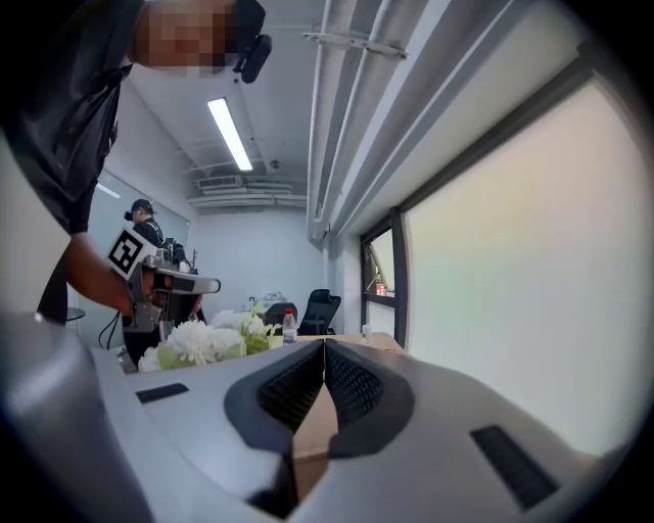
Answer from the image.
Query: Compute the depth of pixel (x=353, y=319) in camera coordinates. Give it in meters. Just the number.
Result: 2.01
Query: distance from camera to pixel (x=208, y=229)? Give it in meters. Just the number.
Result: 2.78
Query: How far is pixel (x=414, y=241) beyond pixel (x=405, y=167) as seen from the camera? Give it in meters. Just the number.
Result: 0.38
